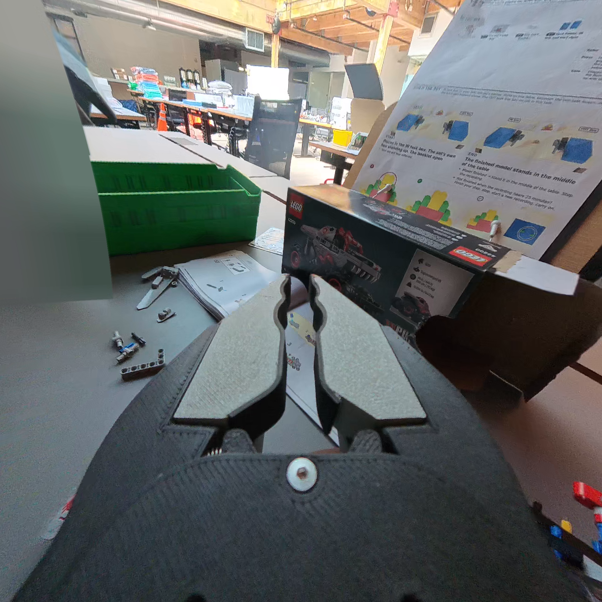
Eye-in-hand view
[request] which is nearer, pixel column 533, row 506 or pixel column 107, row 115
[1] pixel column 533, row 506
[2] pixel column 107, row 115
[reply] 1
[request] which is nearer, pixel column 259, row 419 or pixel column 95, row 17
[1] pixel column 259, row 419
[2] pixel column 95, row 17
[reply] 1
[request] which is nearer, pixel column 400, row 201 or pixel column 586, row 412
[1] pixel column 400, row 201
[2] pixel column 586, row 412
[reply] 2
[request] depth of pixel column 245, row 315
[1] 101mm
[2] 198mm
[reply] 1
